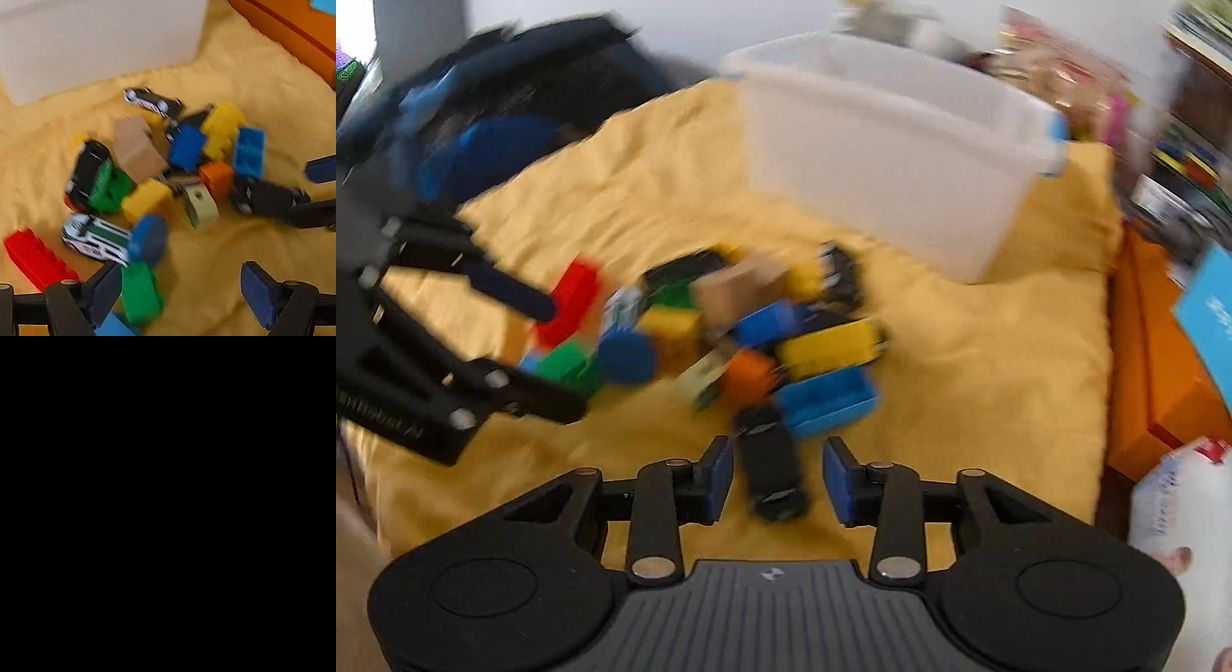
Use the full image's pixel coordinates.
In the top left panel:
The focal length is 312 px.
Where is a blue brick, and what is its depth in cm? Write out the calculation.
Location: (250, 152)
Opposite edges: (234, 149), (264, 154)
Size in pixels = √((264 − 234)² + (154 − 149)²) = 30 px
True size ≈ 2.5 cm
Distance = focal length × true size / size in pixels = 312 × 2.5 / 30 = 26.0 cm
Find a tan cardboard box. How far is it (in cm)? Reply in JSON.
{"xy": [137, 150], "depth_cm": 23.1}
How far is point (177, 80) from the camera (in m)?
0.332
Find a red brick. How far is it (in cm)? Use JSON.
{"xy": [37, 262], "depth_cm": 18.3}
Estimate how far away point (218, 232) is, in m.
0.225
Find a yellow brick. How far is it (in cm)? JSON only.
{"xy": [221, 129], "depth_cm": 25.2}
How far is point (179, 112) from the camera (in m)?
0.295
